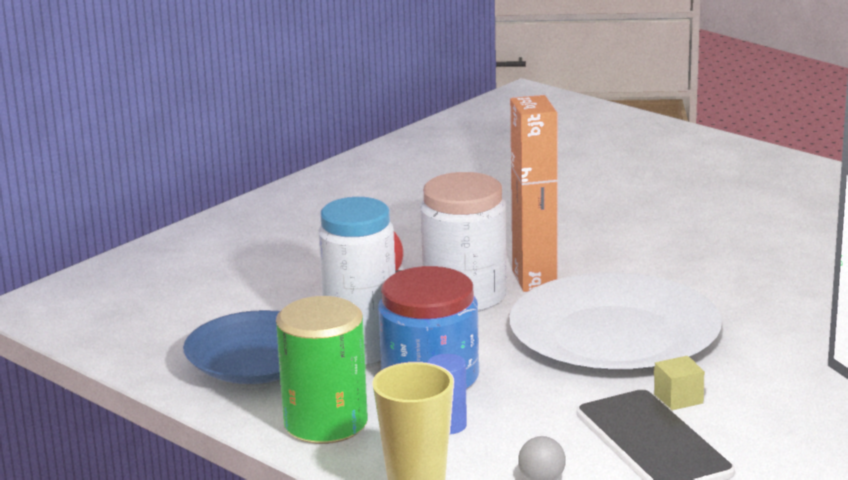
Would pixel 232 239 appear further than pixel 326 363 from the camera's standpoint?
Yes

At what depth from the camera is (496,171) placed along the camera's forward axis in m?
2.097

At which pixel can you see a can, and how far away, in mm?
(322, 369), 1514 mm

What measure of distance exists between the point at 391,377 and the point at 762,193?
27.91 inches

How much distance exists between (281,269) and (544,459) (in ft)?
1.658

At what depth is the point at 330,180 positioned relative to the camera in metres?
2.088

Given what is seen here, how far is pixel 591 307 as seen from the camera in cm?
176.1

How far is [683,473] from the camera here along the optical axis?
147.2cm

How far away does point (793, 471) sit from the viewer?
1.485m

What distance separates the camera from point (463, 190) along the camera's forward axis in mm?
1739

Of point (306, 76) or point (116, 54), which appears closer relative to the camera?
point (116, 54)

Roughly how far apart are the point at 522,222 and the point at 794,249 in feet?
1.016

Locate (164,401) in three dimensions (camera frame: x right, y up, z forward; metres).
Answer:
(-0.235, -0.146, 1.625)

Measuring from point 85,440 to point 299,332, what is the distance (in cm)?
63.1

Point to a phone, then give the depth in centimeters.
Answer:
(653,438), 152.4 centimeters

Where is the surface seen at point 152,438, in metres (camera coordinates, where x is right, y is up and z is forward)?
(-0.322, -0.235, 2.129)

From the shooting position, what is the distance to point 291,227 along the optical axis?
6.460 ft

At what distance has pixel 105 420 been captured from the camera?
6.773ft

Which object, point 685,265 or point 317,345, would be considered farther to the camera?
point 685,265
